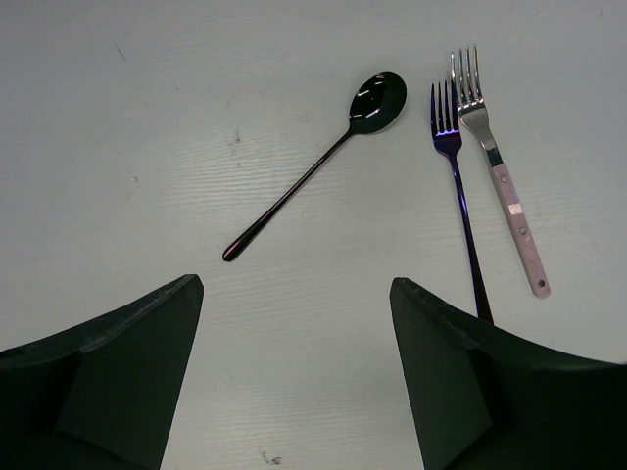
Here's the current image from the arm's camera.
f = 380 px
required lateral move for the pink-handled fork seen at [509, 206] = right
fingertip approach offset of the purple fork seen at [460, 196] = 0.151 metres
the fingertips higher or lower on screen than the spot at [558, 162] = lower
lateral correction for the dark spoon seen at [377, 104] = right
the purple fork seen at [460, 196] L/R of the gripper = right
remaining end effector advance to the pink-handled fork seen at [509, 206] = 0.140 metres
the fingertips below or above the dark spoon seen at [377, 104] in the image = below
